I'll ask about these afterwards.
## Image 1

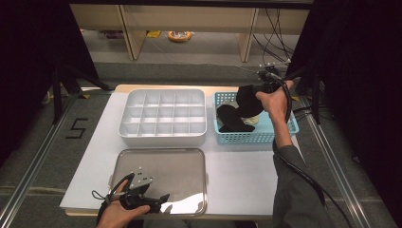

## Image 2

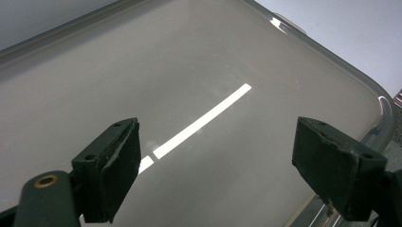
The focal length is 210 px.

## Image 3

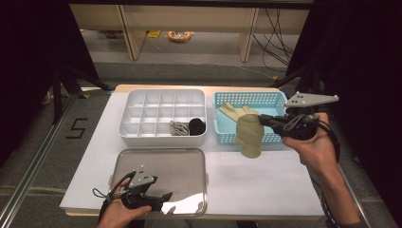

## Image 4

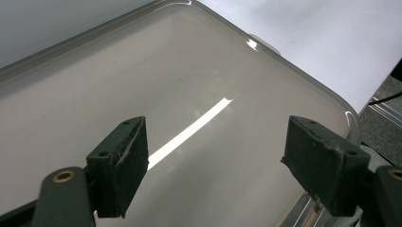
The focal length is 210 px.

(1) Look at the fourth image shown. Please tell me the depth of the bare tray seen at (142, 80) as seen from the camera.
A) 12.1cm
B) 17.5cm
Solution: B) 17.5cm
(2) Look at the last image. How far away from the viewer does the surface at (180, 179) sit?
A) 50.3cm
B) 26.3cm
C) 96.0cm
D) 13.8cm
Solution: D) 13.8cm
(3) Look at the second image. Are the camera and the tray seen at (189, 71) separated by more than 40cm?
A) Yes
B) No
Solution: B) No
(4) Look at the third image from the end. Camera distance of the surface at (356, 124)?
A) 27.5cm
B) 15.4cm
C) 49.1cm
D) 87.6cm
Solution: B) 15.4cm
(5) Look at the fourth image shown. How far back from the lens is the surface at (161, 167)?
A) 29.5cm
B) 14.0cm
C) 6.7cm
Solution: B) 14.0cm
